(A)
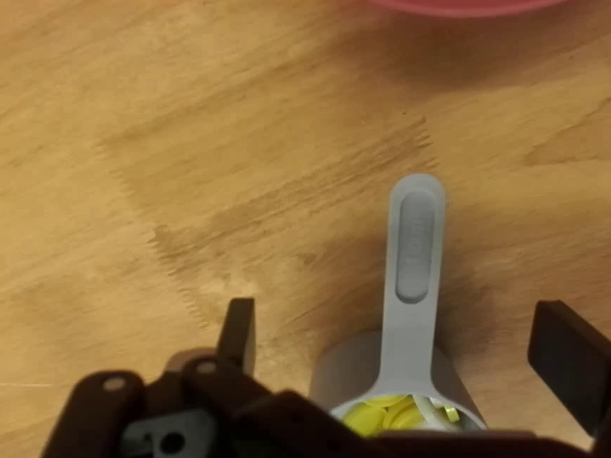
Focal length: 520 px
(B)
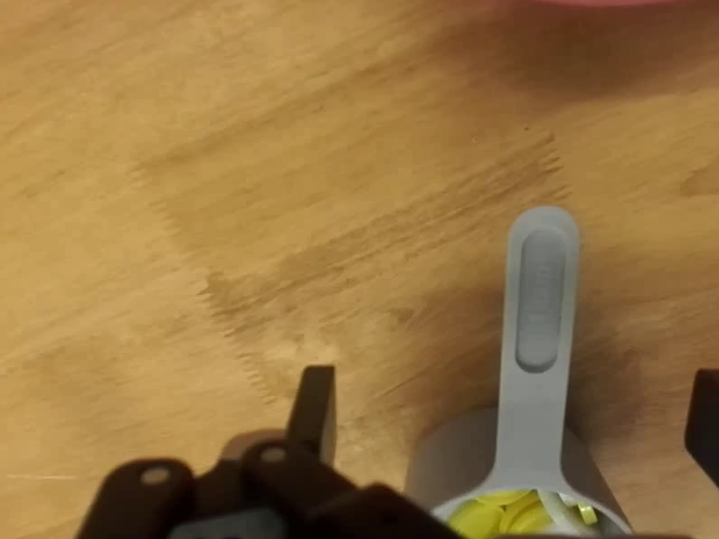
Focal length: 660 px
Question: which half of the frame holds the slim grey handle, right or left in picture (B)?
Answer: Right

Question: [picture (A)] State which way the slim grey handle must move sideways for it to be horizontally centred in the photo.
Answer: Left

